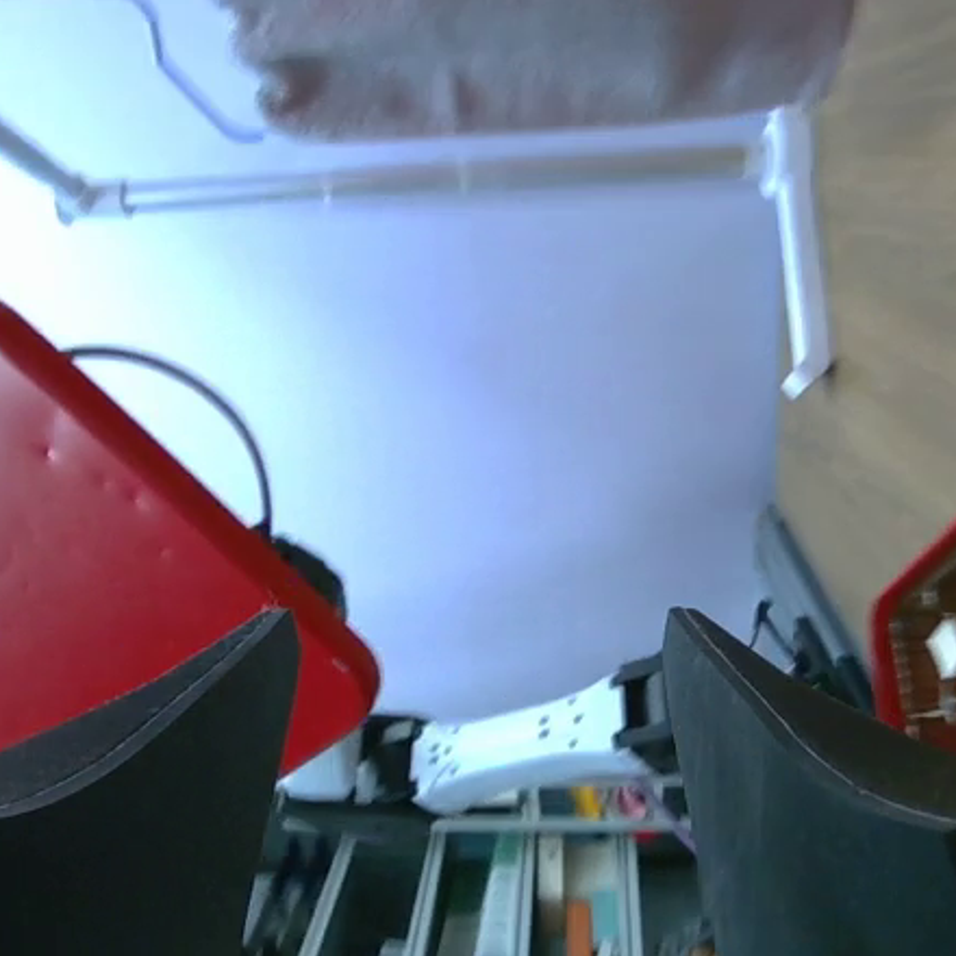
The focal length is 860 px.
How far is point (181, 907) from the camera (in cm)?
9.5
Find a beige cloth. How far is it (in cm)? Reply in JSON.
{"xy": [359, 61], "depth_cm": 33.5}
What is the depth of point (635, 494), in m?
0.874
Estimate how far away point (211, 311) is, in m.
0.825
